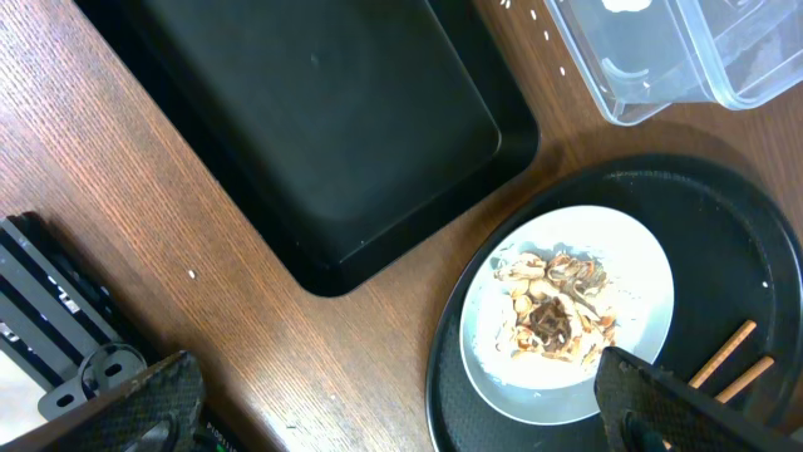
What's the camera depth reading for the black tray near 720,227? [inches] Number only.

14.1

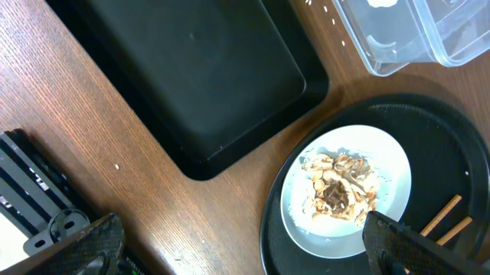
What's the camera depth reading for the black tray near 438,137? [inches] Number only.

14.0

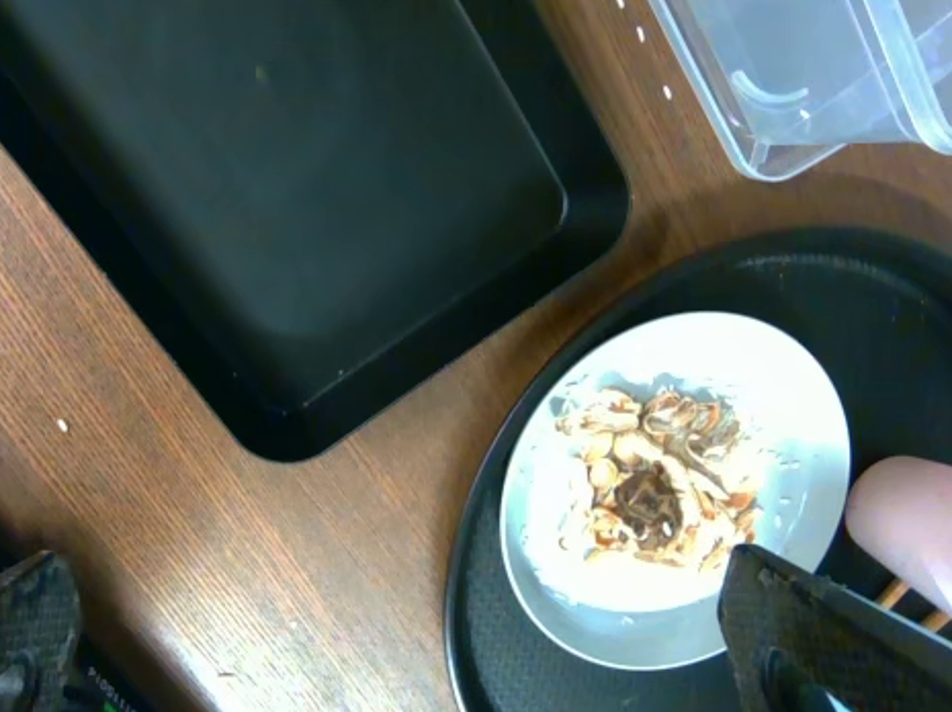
What's the camera depth reading for the black tray near 928,350? [inches] Number only.

14.1

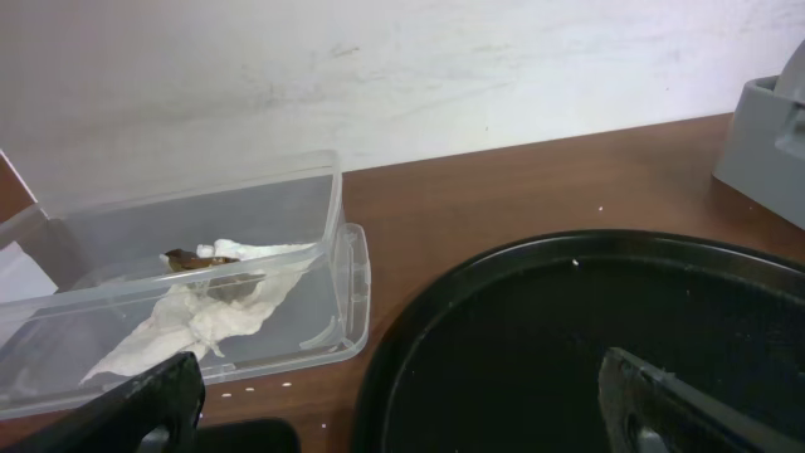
What's the camera depth reading for the black tray near 482,378? [inches] Number only.

11.2

